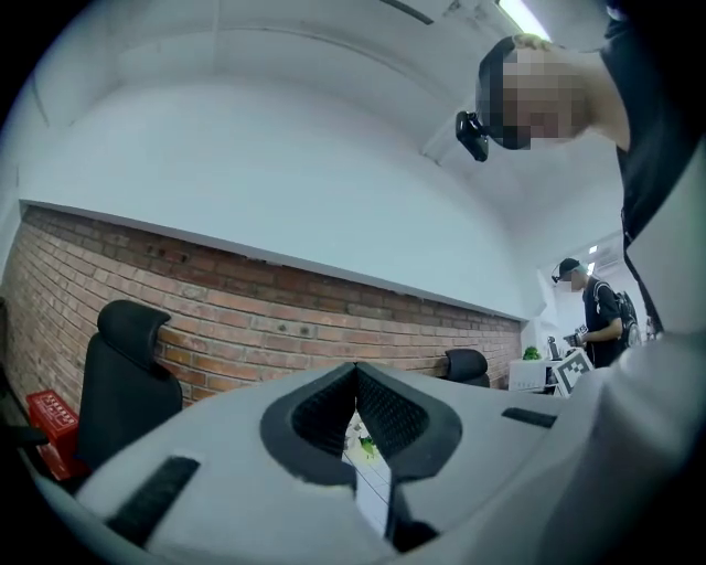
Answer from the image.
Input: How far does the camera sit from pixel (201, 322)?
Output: 45.9 centimetres
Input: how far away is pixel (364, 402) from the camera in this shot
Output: 9.4 centimetres
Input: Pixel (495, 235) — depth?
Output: 146.5 centimetres
